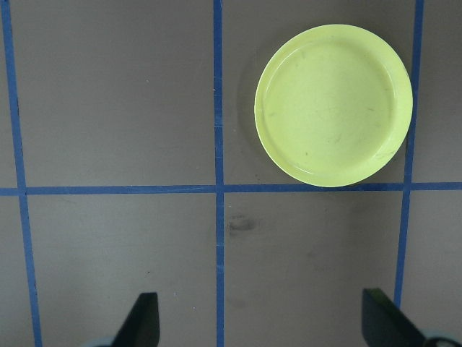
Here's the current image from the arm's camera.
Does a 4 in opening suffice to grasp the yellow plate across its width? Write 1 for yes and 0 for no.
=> 0
